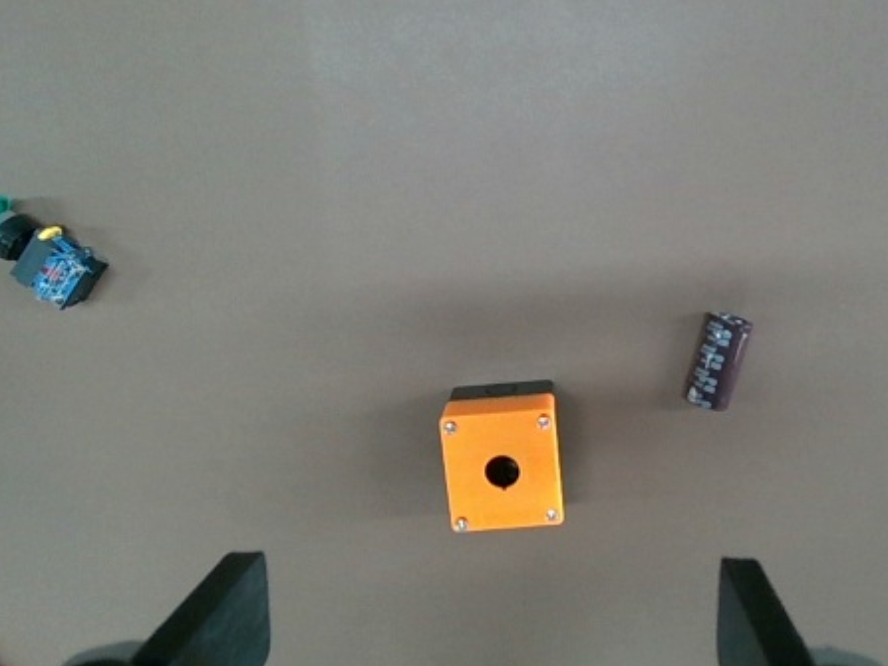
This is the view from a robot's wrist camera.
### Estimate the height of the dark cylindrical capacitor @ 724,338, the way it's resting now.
2.6 cm

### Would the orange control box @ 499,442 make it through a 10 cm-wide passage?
yes

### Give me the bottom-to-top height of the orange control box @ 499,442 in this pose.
6.2 cm

